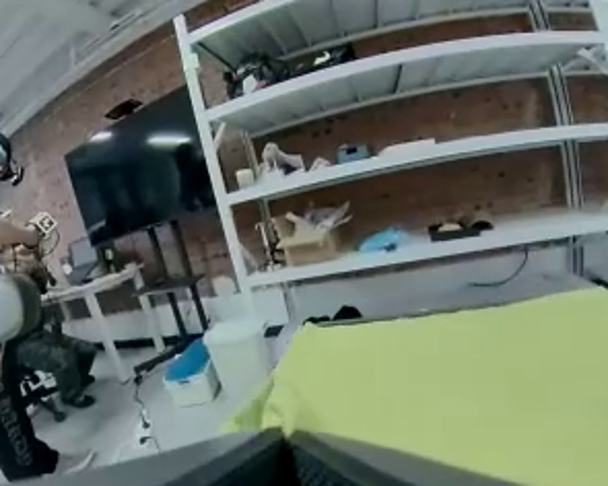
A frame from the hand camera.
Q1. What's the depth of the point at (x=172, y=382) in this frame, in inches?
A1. 56.5

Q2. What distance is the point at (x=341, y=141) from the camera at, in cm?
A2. 193.2

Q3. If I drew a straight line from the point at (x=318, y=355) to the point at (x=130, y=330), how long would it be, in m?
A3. 2.683

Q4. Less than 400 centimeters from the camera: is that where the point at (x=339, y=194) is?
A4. yes

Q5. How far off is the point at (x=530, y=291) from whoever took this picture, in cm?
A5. 153.9

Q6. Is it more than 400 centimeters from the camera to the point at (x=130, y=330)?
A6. no

